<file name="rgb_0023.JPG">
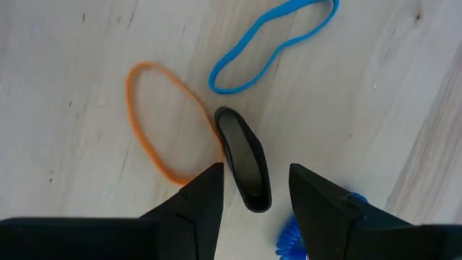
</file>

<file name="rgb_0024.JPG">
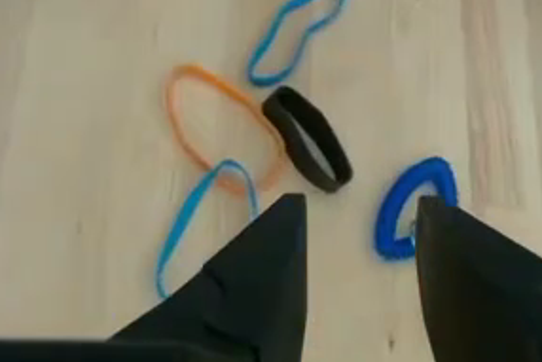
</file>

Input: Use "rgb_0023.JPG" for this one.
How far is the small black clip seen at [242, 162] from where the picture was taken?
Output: Around 0.132 m.
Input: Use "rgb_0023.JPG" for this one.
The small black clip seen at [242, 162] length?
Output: Around 0.060 m.
